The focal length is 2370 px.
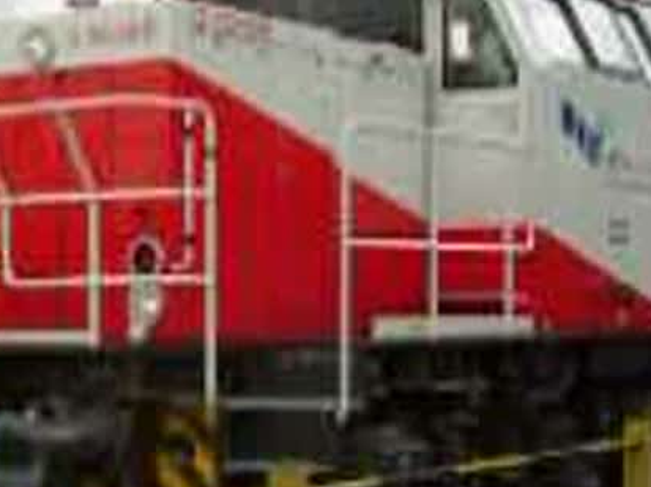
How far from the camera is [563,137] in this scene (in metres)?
13.0

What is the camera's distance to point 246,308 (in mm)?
11201

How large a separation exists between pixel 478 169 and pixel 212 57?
6.79 ft

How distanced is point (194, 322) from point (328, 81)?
1556mm

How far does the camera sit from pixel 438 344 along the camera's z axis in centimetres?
1187

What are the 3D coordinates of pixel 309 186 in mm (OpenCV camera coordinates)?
(-77, -276, 11534)

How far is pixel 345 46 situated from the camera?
39.9ft

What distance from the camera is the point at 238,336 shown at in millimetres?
11123

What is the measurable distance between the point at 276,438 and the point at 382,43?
2680 mm

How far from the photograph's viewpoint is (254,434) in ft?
36.4

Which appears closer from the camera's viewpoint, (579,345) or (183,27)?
(183,27)

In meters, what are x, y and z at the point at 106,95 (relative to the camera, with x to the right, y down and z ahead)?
(-1.04, -0.70, 11.26)

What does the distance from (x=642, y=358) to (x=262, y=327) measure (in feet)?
11.9

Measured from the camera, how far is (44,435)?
10.2 meters

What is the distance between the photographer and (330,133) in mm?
11612

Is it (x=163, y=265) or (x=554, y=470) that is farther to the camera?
(x=554, y=470)

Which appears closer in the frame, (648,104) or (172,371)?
(172,371)

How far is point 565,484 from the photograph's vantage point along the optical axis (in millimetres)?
12925

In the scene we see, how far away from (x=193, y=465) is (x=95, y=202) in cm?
130

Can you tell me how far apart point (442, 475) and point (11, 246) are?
2.83 meters

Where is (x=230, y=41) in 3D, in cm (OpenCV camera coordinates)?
(-45, -96, 1131)
